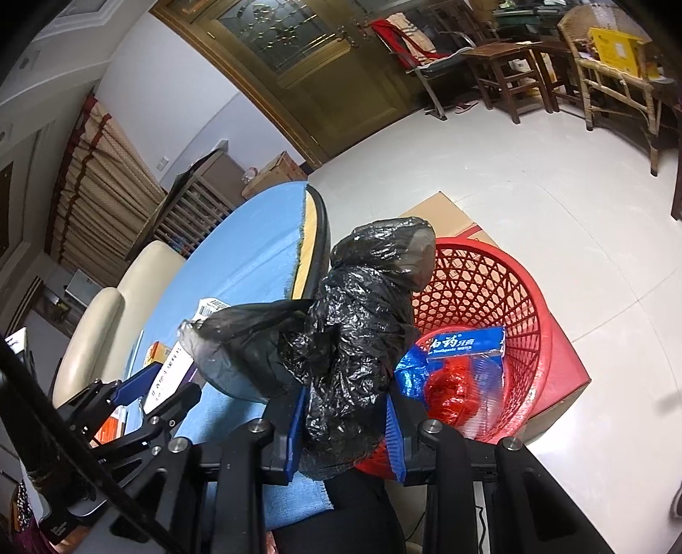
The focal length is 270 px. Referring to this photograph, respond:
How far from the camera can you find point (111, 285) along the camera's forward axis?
3.211 m

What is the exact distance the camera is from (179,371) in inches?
7.11

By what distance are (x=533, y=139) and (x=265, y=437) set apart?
1.753 metres

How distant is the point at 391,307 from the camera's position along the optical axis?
111 millimetres

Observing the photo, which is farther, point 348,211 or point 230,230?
point 348,211

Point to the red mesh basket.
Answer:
(504, 292)

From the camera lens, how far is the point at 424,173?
1.505 m

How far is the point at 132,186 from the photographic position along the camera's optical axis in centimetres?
240.8

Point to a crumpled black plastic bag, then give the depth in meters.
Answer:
[359, 341], 0.103 meters

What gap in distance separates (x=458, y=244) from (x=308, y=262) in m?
0.174

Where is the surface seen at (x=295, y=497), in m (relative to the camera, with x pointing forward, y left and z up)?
(0.194, 0.045, -0.211)

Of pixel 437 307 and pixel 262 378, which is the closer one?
pixel 262 378

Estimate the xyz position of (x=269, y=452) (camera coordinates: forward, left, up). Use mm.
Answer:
(64, 21, -50)

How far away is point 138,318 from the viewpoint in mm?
843

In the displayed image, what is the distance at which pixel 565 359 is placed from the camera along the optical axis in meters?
0.233

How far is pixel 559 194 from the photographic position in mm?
833

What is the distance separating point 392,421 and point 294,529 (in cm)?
22.9

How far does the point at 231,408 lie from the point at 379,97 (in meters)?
2.782

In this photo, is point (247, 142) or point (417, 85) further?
point (247, 142)
